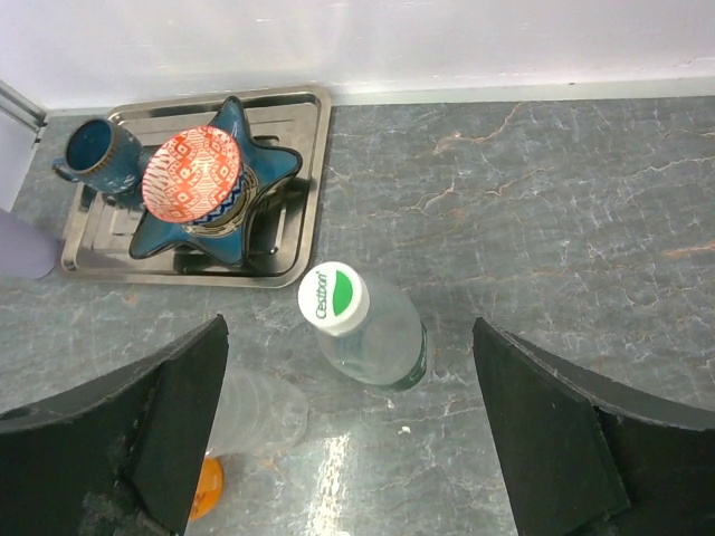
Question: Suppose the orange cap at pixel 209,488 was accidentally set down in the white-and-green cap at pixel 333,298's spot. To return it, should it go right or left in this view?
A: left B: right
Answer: A

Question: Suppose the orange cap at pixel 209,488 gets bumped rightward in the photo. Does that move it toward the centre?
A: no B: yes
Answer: B

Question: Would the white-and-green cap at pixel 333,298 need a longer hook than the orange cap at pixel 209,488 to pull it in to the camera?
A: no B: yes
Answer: A

